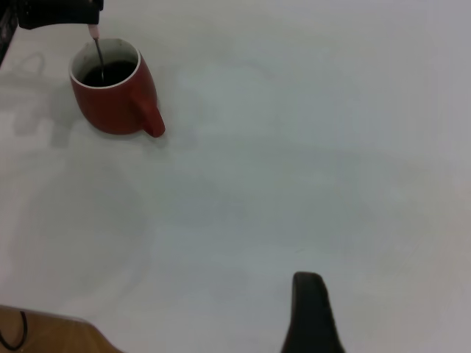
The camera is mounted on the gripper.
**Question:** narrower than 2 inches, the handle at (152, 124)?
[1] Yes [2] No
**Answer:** 1

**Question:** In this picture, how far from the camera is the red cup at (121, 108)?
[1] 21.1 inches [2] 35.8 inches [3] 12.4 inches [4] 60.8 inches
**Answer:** 1

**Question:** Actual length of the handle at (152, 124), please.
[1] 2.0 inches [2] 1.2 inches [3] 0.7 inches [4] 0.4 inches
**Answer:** 1

